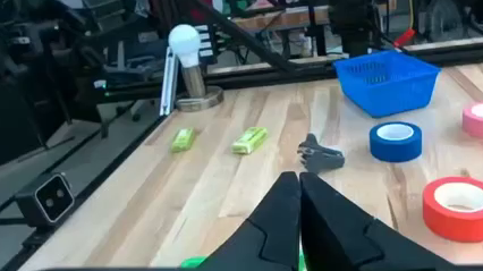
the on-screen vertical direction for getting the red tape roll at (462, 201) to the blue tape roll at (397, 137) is up
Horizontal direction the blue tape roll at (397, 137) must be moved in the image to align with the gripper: left.
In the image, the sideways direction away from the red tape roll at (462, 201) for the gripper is left.
